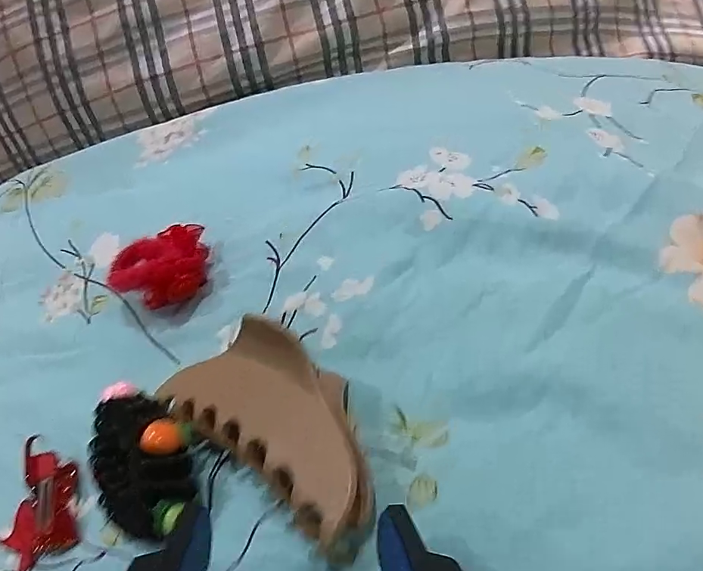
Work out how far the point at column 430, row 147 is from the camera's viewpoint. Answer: Roughly 0.263 meters.
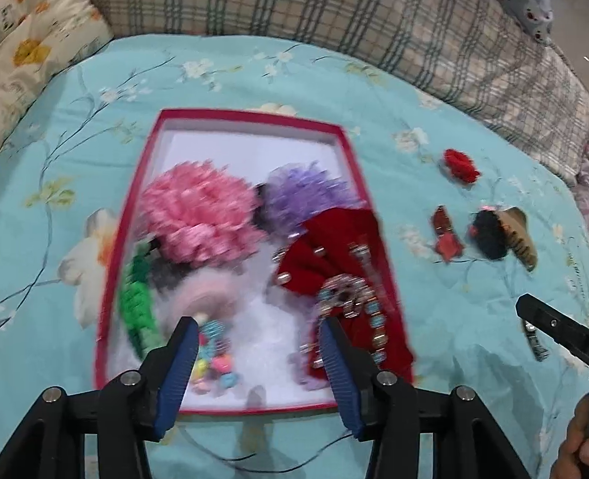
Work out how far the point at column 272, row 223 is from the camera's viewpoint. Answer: Roughly 0.231 meters.
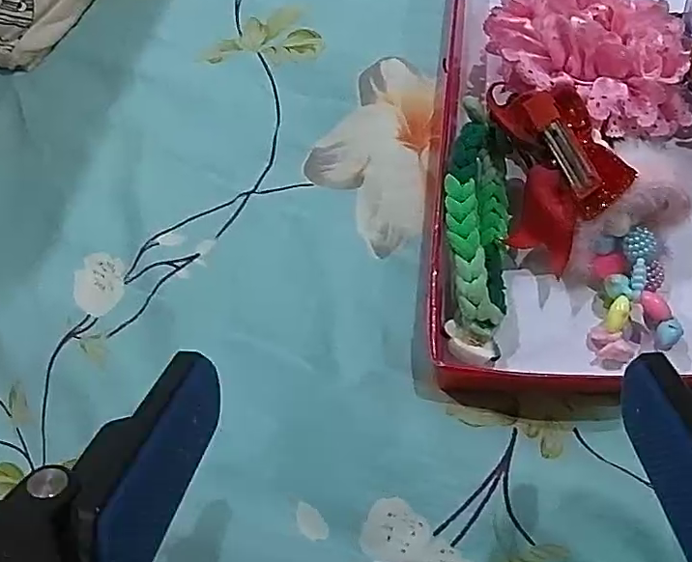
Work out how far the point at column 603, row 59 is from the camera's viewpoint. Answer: Roughly 0.204 meters.
